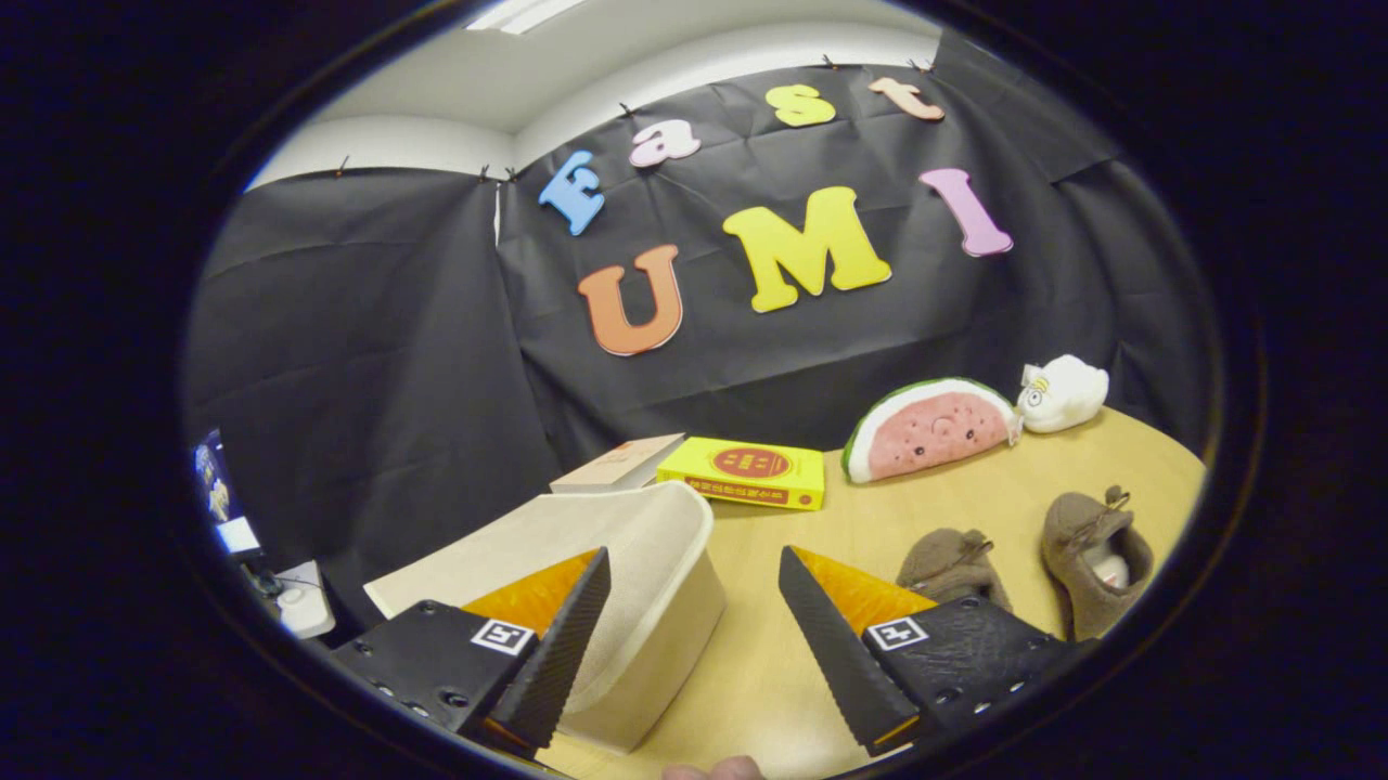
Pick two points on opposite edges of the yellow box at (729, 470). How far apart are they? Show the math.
Actual size ≈ 25.5 cm
Opposite edges: (661, 462), (825, 482)
Size in pixels = √((825 − 661)² + (482 − 462)²) = 165 px
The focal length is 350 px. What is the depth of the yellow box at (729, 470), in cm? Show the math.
Depth = focal length × actual size / size in pixels = 350 × 25.5 / 165 = 54.1 cm
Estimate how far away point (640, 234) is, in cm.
89.4
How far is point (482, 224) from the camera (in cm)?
95.3
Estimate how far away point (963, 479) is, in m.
0.393
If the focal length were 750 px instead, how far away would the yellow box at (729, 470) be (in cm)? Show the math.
Depth = focal length × actual size / size in pixels = 750 × 25.5 / 165 = 115.9 cm
